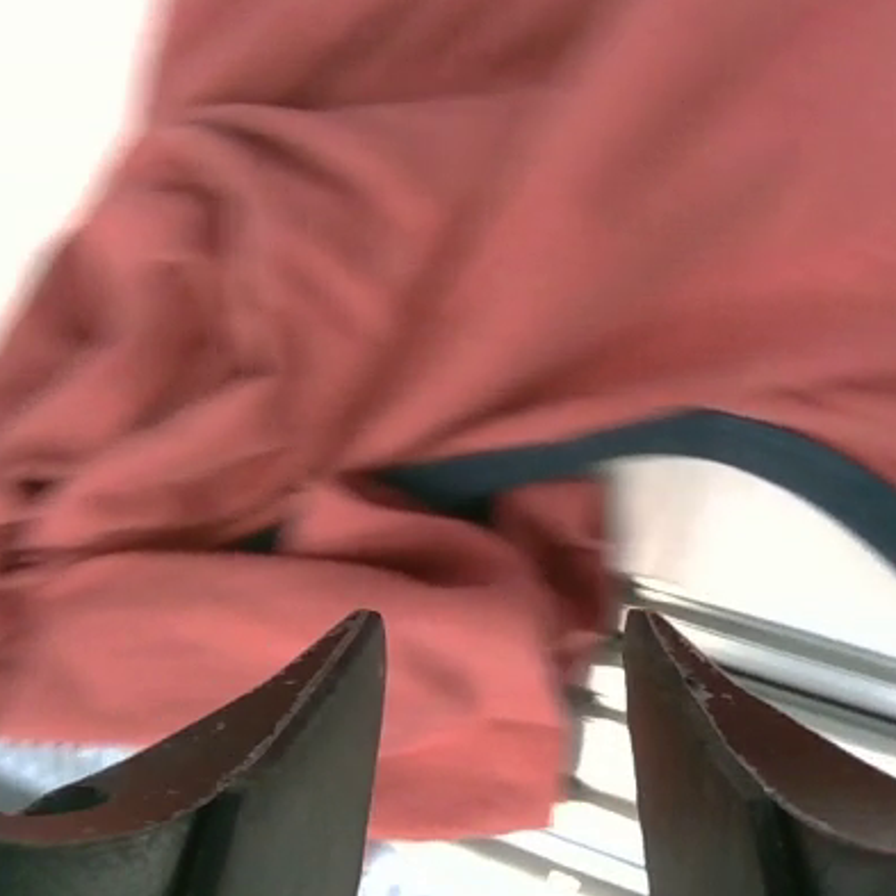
How much more must the gripper move forward for its fingers to be level with the rust-red cloth seen at column 432, row 210?
A: 112 mm B: 362 mm C: 166 mm D: 245 mm
A
Estimate how far the rust-red cloth seen at column 432, row 210 sits to the left or right of the gripper tips.
left 19 mm
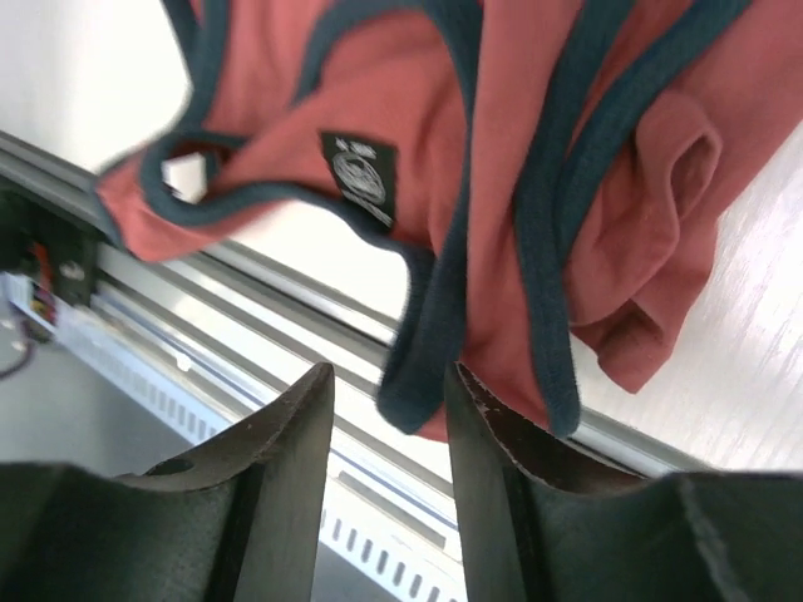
How much more must the gripper move forward for its fingers to be level with the small black label seen at column 360, row 162?
A: 56 mm B: 189 mm C: 345 mm D: 103 mm
D
Estimate how far the small black label seen at column 360, row 162 sits to the left or right of the gripper tips.
left 14 mm
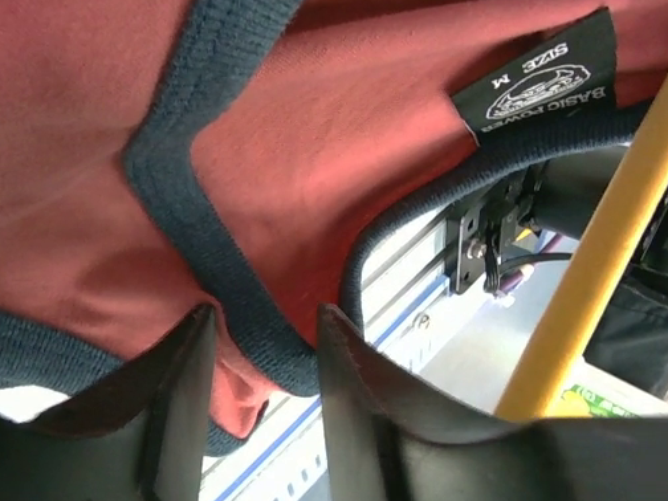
How much more must the gripper move forward for its fingers to be level with the small black label seen at column 563, row 78?
A: 70 mm B: 119 mm
A
Estimate how far the small black label seen at column 563, row 78 sits to the left or right of the gripper tips.
A: left 98 mm B: right 98 mm
B
